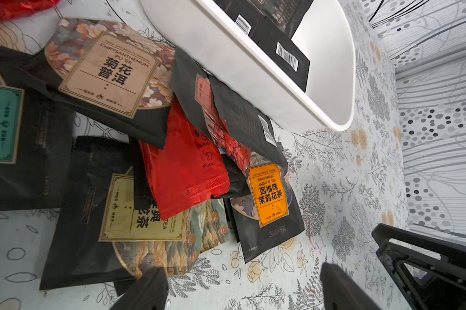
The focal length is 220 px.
Between the orange-labelled sachet near 268,205 and the yellow-labelled sachet near 129,220, the object the gripper's fingertips would have to travel farther to reach is the orange-labelled sachet.
Since the red sachet near 184,170 won't move, the orange-labelled sachet near 268,205 must go to the left in the image to meet it.
The yellow-labelled sachet near 129,220 is the target; the vertical direction the red sachet near 184,170 needs to travel in the image is down.
